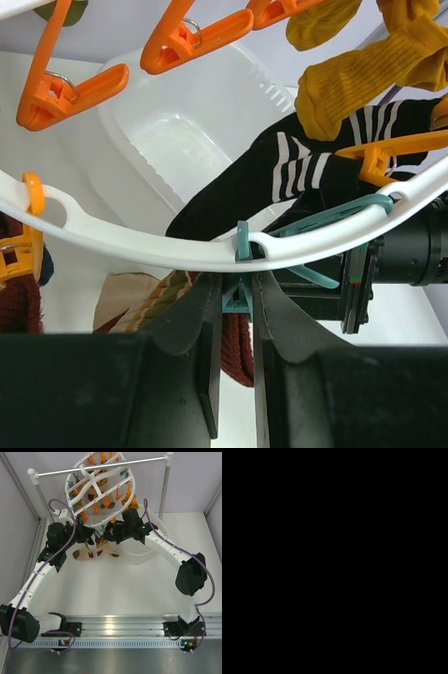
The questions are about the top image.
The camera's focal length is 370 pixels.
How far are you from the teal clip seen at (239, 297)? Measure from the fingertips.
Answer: 1.4 centimetres
